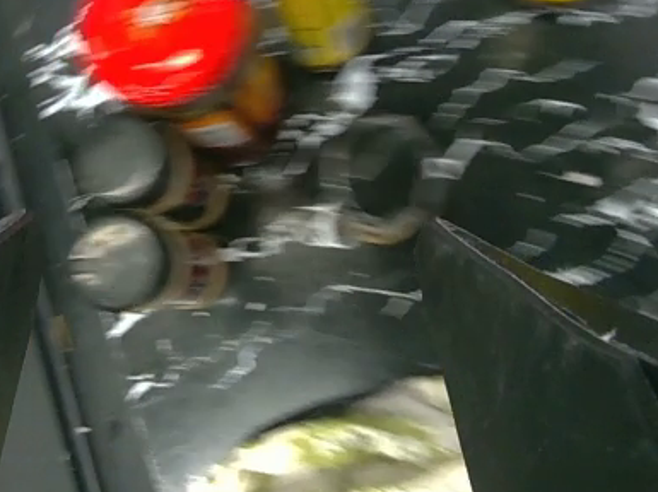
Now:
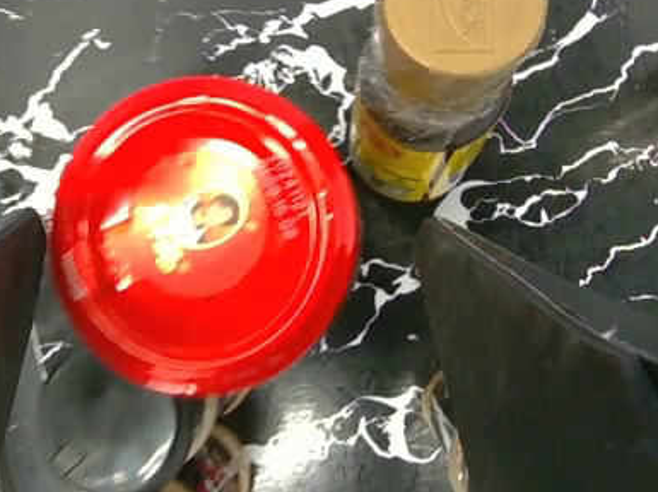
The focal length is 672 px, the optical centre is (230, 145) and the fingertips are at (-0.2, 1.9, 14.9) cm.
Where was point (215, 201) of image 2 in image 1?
out of view
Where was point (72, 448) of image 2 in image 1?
[99, 176]
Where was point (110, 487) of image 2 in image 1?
[122, 195]
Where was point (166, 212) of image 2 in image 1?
[147, 9]
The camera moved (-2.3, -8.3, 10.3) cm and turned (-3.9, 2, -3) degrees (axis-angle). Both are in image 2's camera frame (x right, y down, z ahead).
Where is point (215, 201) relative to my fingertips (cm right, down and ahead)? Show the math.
Match in image 1: out of view, so can't triangulate
Depth by eye ≈ 13.6 cm
Right of the camera = (x - centre x) * depth / focal length = (215 - 230) * 13.6 / 672 = -0.3 cm
Down from the camera = (y - centre y) * depth / focal length = (201 - 145) * 13.6 / 672 = 1.1 cm
From the fingertips = (right, down, depth) - fingertips = (-0.3, 1.1, 13.6) - (-0.2, 1.9, 14.9) = (-0.1, -0.8, -1.3) cm
Between the fingers? maybe
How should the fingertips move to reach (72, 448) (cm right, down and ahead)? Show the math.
Match in image 1: (99, 176)
Lens distortion: small
With the camera's turn undone = (99, 176) rotated by (3.9, -2, 3) degrees = (74, 123)
Parallax in y = 123 - 448 = -325 px
Pixels from centre = 123 - 145 = -22 px
Depth = (focal length * move down - pixels from centre * move ahead) / parallax = (672 * (-8.3) - (-22) * 10.3) / (-325) = (-5577.6 - (-226.6)) / (-325) = -5351 / (-325) = 16.5 cm
Right of the camera = (x - centre x) * depth / focal length = (72 - 230) * 16.5 / 672 = -3.9 cm
Down from the camera = (y - centre y) * depth / focal length = (448 - 145) * 16.5 / 672 = 7.4 cm
From the fingertips = (right, down, depth) - fingertips = (-3.9, 7.4, 16.5) - (-0.2, 1.9, 14.9) = (-3.7, 5.5, 1.6) cm
Between the fingers? no
